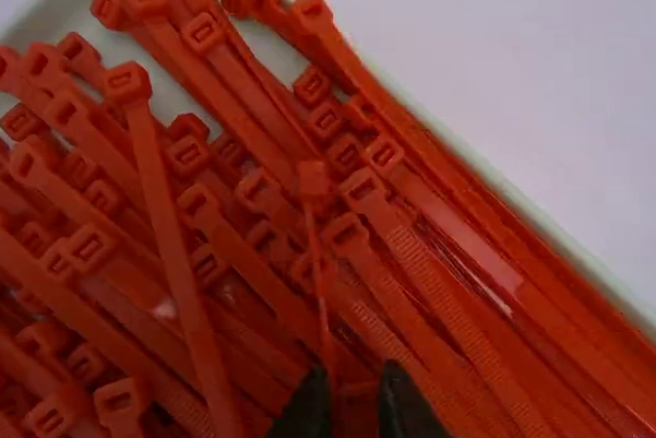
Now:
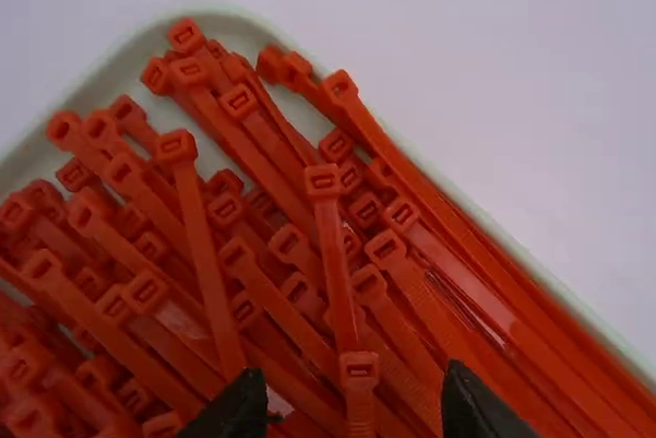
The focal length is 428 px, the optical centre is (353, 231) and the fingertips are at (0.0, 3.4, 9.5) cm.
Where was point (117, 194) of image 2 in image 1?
[64, 140]
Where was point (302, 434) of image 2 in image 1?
[269, 397]
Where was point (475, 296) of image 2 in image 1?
[469, 249]
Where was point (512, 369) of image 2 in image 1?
[511, 332]
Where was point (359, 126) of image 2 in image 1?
[334, 56]
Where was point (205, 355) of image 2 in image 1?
[163, 317]
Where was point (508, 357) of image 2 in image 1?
[507, 319]
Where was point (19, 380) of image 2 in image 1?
out of view
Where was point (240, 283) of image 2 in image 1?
[202, 235]
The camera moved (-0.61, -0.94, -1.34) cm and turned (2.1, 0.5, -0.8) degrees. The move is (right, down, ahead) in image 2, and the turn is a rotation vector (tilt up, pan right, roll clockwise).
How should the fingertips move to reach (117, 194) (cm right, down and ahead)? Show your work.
In image 1: (64, 140)
Lens distortion: small
Corrected for the turn = (64, 140) rotated by (-2.1, -0.5, 0.8) degrees = (62, 152)
Disparity in x = 62 − 117 = -55 px
Pixels from centre = 62 − 353 = -291 px
Depth = (focal length × move right − pixels from centre × move ahead) / disparity = (428 × (-0.61) − (-291) × (-1.34)) / (-55) = (-261.08 − 389.94) / (-55) = -651.02 / (-55) = 11.8 cm
Right of the camera = (x − centre x) × depth / focal length = (117 − 353) × 11.8 / 428 = -6.5 cm
Down from the camera = (y − centre y) × depth / focal length = (194 − 231) × 11.8 / 428 = -1.0 cm
From the fingertips = (right, down, depth) − fingertips = (-6.5, -1.0, 11.8) − (0.0, 3.4, 9.5) = (-6.5, -4.4, 2.3) cm
Between the fingers? no
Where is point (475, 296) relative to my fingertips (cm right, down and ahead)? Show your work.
In image 1: (469, 249)
Lens distortion: small
Corrected for the turn = (469, 249) rotated by (-2.1, -0.5, 0.8) degrees = (465, 266)
Disparity in y = 266 − 296 = -30 px
Pixels from centre = 266 − 231 = 35 px
Depth = (focal length × move down − pixels from centre × move ahead) / disparity = (428 × (-0.94) − 35 × (-1.34)) / (-30) = (-402.32 − (-46.9)) / (-30) = -355.42 / (-30) = 11.8 cm
Right of the camera = (x − centre x) × depth / focal length = (475 − 353) × 11.8 / 428 = 3.4 cm
Down from the camera = (y − centre y) × depth / focal length = (296 − 231) × 11.8 / 428 = 1.8 cm
From the fingertips = (right, down, depth) − fingertips = (3.4, 1.8, 11.8) − (0.0, 3.4, 9.5) = (3.4, -1.6, 2.3) cm
Between the fingers? no
